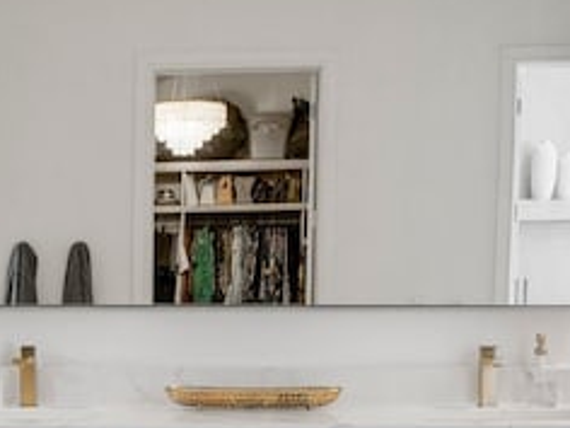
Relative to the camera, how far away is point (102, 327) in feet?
8.98

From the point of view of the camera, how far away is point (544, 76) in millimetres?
2793

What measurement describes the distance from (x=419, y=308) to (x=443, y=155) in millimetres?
402

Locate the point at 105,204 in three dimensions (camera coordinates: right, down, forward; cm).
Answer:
(-47, -2, 272)

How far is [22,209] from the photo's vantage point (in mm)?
2722

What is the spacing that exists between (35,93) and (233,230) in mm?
628

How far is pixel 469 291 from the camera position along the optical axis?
274 centimetres

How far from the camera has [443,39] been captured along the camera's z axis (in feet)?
9.16

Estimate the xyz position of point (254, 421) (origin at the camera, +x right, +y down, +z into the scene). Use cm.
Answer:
(-7, 47, 231)

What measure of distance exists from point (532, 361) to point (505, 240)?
0.33 metres

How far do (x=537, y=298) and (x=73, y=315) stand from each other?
1222 millimetres

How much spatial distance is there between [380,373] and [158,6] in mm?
1128

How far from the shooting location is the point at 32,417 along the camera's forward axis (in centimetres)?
238

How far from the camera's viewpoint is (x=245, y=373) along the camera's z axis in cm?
272

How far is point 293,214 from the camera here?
2729mm

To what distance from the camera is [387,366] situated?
2.74 metres

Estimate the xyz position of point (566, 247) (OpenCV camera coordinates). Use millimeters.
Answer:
(739, 92, 2761)

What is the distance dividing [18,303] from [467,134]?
125 centimetres
